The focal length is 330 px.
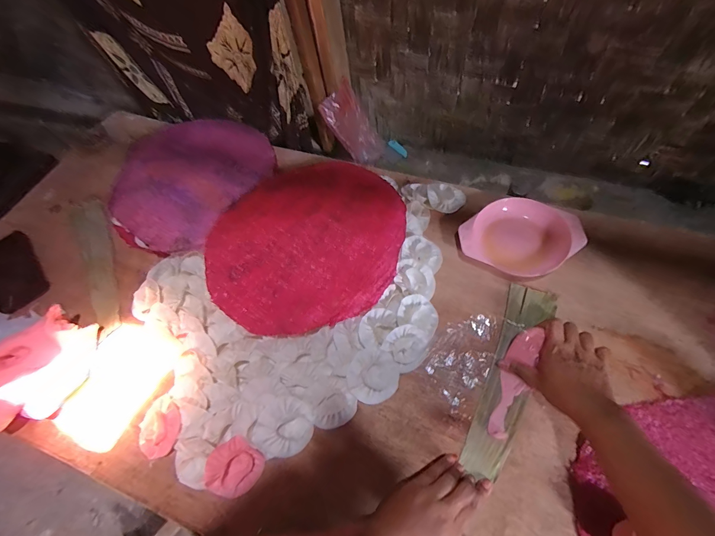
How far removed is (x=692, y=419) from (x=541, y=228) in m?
0.304

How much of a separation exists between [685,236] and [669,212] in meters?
0.149

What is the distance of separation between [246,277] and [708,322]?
668 millimetres

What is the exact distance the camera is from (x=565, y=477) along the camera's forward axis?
40.5 centimetres

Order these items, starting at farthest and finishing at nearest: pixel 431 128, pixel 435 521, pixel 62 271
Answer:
pixel 431 128 → pixel 62 271 → pixel 435 521

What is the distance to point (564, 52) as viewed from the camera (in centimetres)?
53.9

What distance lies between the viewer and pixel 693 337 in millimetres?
453

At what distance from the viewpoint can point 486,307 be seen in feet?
1.683

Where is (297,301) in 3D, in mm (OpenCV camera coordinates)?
(-91, 50, 502)

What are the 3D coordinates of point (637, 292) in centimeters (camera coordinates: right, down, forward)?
(42.3, 3.7, 50.2)

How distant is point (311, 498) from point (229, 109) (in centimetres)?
74.8

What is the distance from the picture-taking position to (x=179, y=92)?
0.728m

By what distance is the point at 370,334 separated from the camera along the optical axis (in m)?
0.488

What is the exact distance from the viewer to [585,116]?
2.002 ft

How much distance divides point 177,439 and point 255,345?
0.500 ft

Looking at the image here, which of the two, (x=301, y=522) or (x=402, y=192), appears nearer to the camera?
(x=301, y=522)

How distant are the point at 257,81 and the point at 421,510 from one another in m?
0.726

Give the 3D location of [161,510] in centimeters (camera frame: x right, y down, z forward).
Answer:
(-25.0, 30.9, 42.4)

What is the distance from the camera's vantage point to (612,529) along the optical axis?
1.198ft

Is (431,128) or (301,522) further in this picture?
(431,128)

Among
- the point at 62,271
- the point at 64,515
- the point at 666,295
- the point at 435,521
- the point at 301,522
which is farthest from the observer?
the point at 64,515

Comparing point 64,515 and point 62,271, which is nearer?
point 62,271

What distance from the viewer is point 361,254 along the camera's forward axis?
0.526m
